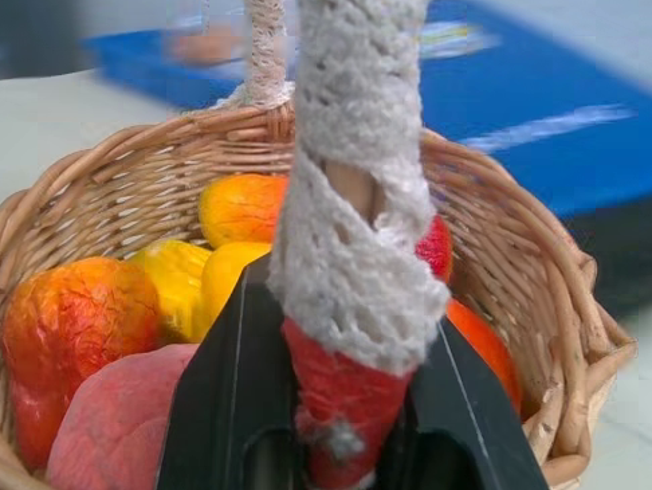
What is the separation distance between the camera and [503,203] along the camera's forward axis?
0.679ft

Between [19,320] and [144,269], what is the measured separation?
0.05 meters

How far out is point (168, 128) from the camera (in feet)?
0.79

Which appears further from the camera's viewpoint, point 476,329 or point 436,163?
point 436,163

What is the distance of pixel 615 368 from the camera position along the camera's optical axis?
143 millimetres

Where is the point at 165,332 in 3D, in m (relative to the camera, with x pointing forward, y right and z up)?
(0.189, -0.058, -0.031)

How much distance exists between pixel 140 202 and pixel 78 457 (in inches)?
6.00

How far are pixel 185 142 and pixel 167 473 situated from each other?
0.701 ft

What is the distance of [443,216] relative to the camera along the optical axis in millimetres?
239

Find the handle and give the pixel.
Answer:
[338, 391]

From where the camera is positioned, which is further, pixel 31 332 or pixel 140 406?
pixel 31 332

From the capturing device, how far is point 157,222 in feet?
0.81

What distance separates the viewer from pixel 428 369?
0.217 ft

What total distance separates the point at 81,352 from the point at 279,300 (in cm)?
11.9

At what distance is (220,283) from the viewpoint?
0.20 meters

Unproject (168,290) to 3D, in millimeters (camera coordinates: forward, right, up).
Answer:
(197, -59, -17)

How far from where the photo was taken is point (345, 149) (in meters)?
0.06

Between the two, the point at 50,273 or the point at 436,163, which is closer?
the point at 50,273
